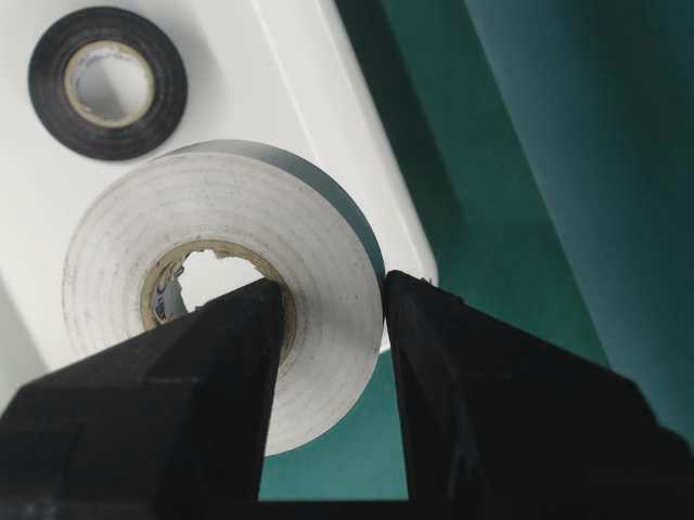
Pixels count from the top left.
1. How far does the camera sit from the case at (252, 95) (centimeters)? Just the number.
34.2
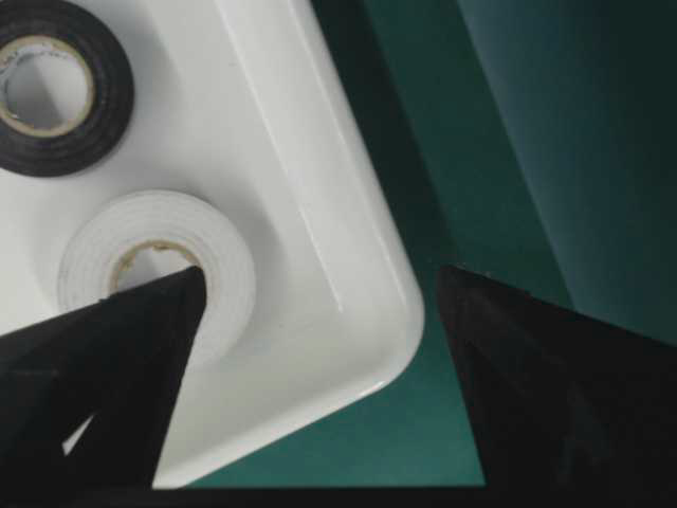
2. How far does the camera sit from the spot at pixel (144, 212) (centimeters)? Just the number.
26.9
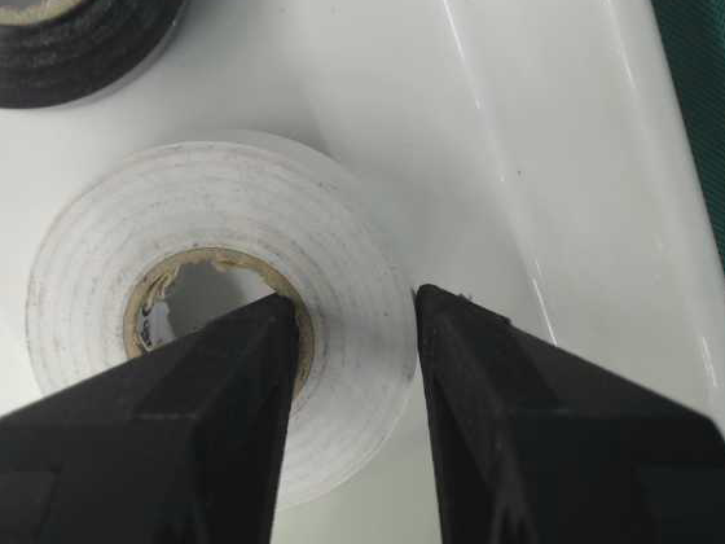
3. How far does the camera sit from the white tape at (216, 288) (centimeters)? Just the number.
17.3
